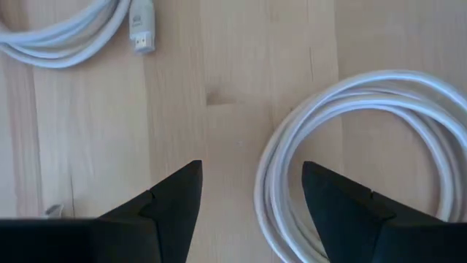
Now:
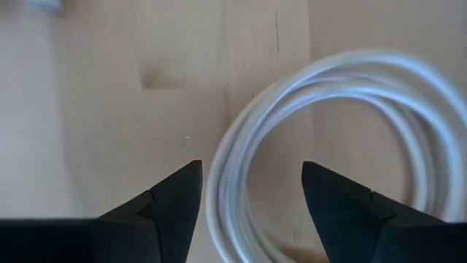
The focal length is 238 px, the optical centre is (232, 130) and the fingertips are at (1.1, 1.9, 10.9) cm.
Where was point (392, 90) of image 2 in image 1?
[411, 102]
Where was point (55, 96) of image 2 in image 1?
[145, 113]
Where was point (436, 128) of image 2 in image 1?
[456, 135]
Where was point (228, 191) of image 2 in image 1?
[273, 186]
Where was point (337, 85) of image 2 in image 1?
[361, 98]
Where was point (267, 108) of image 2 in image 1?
[302, 118]
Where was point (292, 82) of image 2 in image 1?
[322, 97]
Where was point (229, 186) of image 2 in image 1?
[274, 181]
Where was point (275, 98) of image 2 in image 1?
[308, 111]
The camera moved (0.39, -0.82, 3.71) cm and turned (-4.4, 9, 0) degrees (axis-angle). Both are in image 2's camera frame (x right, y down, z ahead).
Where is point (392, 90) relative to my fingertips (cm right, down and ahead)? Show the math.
In image 1: (411, 102)
Lens distortion: small
Corrected for the turn = (411, 102) rotated by (4.4, -9, 0) degrees = (360, 87)
Disparity in x = 360 - 392 = -32 px
Pixels from centre = 360 - 232 = 128 px
Depth = (focal length * move right - pixels from centre * move ahead) / disparity = (238 * 0.39 - 128 * 3.71) / (-32) = (92.82 - 474.88) / (-32) = -382.06 / (-32) = 11.9 cm
Right of the camera = (x - centre x) * depth / focal length = (392 - 232) * 11.9 / 238 = 8.0 cm
Down from the camera = (y - centre y) * depth / focal length = (90 - 130) * 11.9 / 238 = -2.0 cm
From the fingertips = (right, down, depth) - fingertips = (8.0, -2.0, 11.9) - (1.1, 1.9, 10.9) = (6.9, -3.9, 1.0) cm
Between the fingers? no
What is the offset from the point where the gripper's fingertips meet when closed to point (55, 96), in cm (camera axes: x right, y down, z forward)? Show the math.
In image 1: (145, 113)
Lens distortion: small
Corrected for the turn = (145, 113) rotated by (4.4, -9, 0) degrees = (99, 92)
Disparity in x = 99 - 55 = 44 px
Pixels from centre = 99 - 232 = -133 px
Depth = (focal length * move right - pixels from centre * move ahead) / disparity = (238 * 0.39 - (-133) * 3.71) / 44 = (92.82 - (-493.43)) / 44 = 586.25 / 44 = 13.3 cm
Right of the camera = (x - centre x) * depth / focal length = (55 - 232) * 13.3 / 238 = -9.9 cm
Down from the camera = (y - centre y) * depth / focal length = (96 - 130) * 13.3 / 238 = -1.9 cm
From the fingertips = (right, down, depth) - fingertips = (-9.9, -1.9, 13.3) - (1.1, 1.9, 10.9) = (-11.0, -3.8, 2.4) cm
Between the fingers? no
